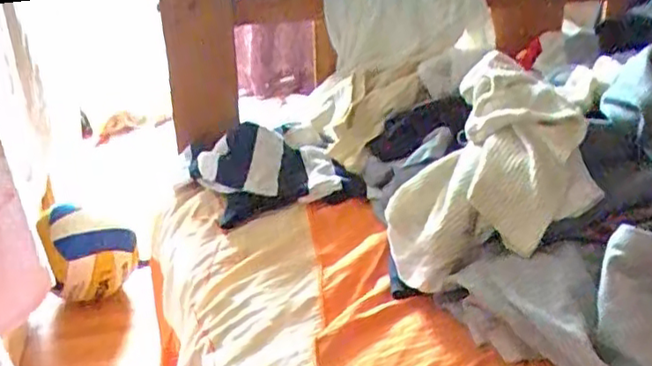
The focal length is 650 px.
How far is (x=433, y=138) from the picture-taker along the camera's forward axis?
2.462ft

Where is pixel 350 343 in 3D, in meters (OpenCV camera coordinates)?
(0.020, 0.133, 0.542)

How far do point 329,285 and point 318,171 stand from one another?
190 mm

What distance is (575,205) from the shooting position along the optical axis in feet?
1.83

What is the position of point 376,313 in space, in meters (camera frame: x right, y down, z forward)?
(0.045, 0.115, 0.576)

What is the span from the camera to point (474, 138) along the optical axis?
619 mm

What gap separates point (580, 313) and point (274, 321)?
0.25m

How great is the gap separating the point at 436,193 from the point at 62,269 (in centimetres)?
79.5

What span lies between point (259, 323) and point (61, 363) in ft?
2.41

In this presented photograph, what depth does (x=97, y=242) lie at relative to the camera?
1137mm

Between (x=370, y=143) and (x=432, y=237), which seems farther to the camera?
(x=370, y=143)

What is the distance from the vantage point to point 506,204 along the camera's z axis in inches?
22.42

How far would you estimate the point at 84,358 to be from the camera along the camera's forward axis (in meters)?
1.16

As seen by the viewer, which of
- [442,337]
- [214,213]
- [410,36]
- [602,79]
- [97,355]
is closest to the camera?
[442,337]

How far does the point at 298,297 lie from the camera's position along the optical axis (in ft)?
1.98

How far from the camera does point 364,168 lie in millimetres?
773

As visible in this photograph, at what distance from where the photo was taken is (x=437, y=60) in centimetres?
81.7

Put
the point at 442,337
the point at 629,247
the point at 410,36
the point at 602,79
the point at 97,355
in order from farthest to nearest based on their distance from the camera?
1. the point at 97,355
2. the point at 410,36
3. the point at 602,79
4. the point at 442,337
5. the point at 629,247

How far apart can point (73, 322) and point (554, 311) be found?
95.1 centimetres

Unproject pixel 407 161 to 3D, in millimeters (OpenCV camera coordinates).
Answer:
(93, -25, 742)

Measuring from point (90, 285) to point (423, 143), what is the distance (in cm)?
72.7

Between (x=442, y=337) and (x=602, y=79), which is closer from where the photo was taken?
(x=442, y=337)

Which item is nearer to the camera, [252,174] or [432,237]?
[432,237]
